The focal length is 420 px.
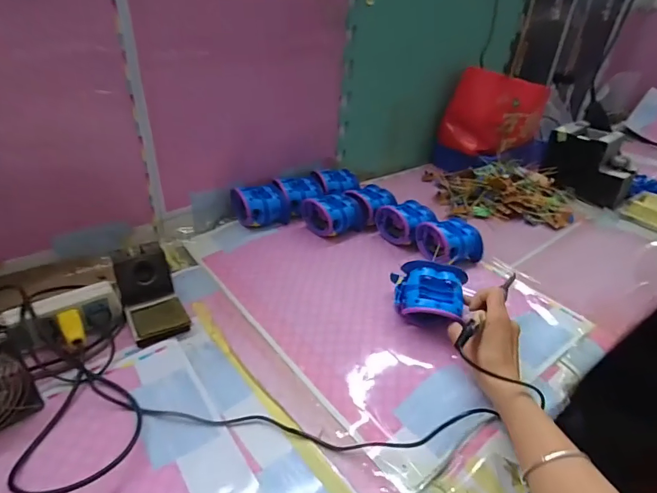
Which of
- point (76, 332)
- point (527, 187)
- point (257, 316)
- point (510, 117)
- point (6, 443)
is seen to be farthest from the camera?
point (510, 117)

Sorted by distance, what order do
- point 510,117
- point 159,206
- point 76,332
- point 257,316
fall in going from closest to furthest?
point 76,332
point 257,316
point 159,206
point 510,117

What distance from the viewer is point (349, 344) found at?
55.7 cm

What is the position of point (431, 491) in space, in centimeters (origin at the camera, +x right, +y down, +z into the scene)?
(10.1, 24.2, 41.3)

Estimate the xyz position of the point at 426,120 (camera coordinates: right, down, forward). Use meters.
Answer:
(0.251, -0.323, 1.076)

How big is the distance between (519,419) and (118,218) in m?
0.635

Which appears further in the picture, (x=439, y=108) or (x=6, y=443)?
(x=439, y=108)

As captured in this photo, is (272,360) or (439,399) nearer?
(439,399)

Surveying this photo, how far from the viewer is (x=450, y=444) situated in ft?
1.467

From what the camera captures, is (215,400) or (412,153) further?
(412,153)

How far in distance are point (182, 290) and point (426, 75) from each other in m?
0.756

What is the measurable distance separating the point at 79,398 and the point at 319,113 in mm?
651

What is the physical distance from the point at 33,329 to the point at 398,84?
0.836m

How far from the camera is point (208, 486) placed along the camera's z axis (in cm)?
40.0

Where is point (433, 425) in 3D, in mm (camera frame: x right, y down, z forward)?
(116, 198, 464)

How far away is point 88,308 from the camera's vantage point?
0.549 m

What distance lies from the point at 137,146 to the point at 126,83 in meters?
0.092

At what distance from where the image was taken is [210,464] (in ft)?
1.376

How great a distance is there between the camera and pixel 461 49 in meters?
1.028

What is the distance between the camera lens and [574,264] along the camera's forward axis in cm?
75.7

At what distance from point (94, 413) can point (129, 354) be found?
0.088 metres

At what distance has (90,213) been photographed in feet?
2.151

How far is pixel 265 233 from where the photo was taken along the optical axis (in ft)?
2.568
